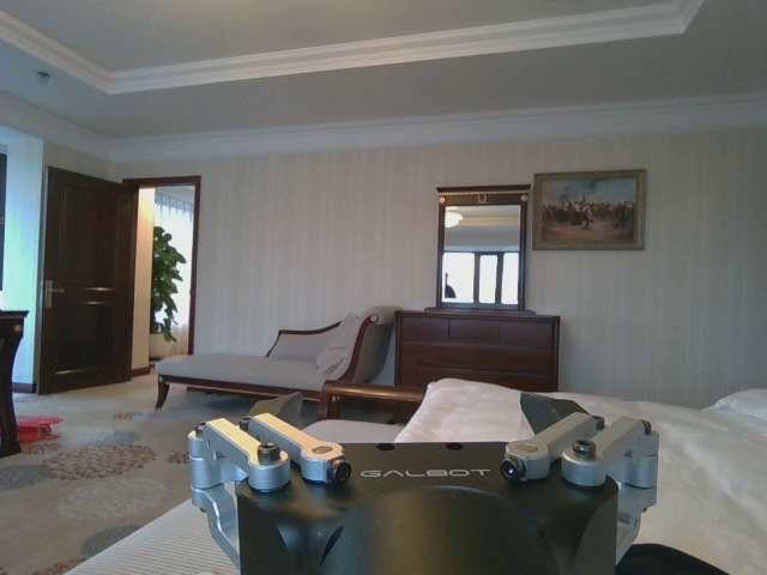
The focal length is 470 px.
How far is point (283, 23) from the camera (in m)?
2.812
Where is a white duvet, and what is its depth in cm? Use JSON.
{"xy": [710, 514], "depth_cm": 77.1}
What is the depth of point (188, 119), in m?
4.082
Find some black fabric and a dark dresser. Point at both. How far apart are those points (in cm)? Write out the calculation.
Black fabric: pixel (648, 557), depth ≈ 51.8 cm
Dark dresser: pixel (505, 347), depth ≈ 325.9 cm
Gap in the image plane ≈ 54.3 cm
Depth gap = 325.9 - 51.8 = 274.1 cm
Distance = √(gap in the image plane² + depth gap²) = √(54.3² + 274.1²) = 279.4 cm
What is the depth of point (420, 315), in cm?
343.2
